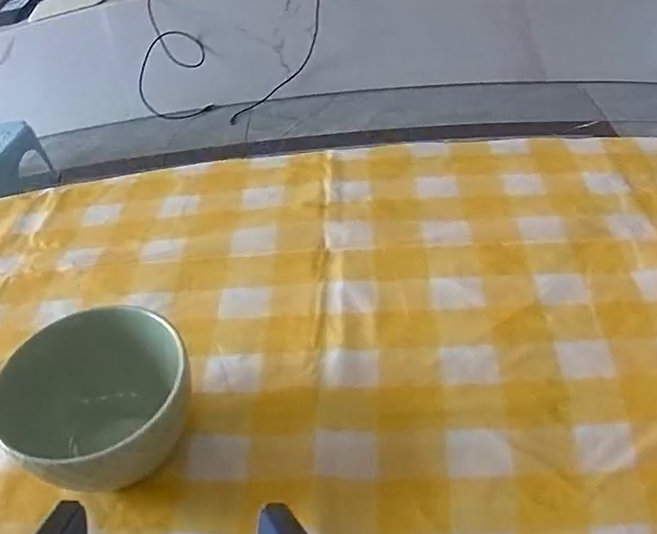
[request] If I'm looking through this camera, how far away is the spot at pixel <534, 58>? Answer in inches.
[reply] 57.6 inches
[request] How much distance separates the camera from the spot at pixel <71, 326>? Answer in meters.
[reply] 0.321 meters
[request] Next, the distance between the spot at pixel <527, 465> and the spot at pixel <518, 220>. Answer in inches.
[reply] 7.4 inches
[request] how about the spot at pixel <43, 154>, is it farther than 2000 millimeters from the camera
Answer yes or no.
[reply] no
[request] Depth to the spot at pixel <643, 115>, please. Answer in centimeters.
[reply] 136.9 centimeters
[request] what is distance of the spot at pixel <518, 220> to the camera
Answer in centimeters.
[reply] 43.7 centimeters
